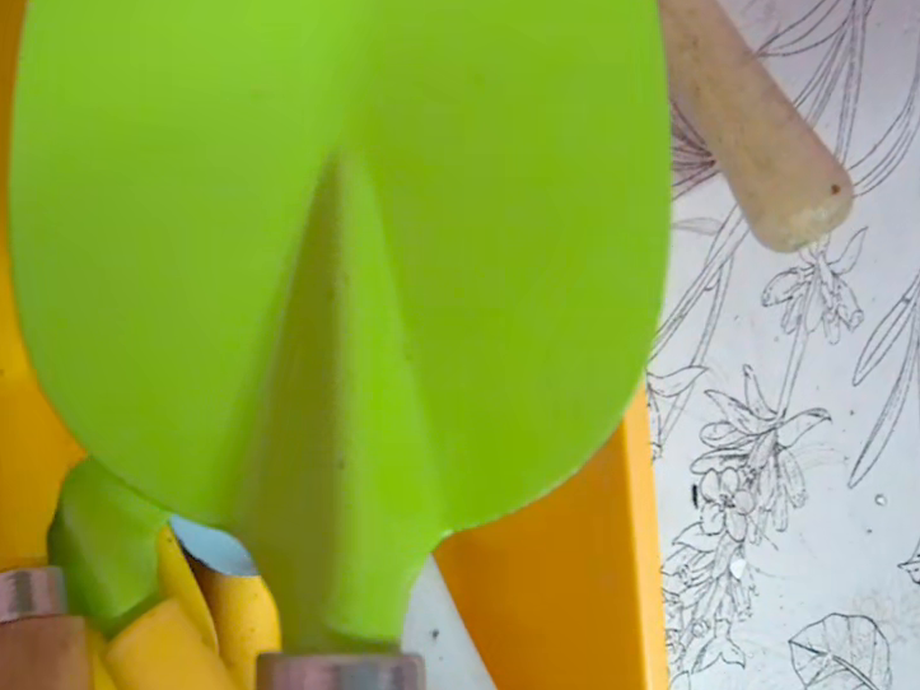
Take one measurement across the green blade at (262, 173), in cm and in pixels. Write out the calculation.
Actual size ≈ 6.5 cm
Endpoints: (12, 173), (667, 173)
Size in the image = 667 − 12 = 655 px
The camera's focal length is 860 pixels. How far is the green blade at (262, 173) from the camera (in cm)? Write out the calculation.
Depth = focal length × actual size / size in the image = 860 × 6.5 / 655 = 8.5 cm
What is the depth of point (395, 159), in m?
0.086
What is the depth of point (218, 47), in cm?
8.4
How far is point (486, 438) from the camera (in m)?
0.088
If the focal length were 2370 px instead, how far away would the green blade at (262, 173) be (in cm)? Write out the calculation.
Depth = focal length × actual size / size in the image = 2370 × 6.5 / 655 = 23.5 cm
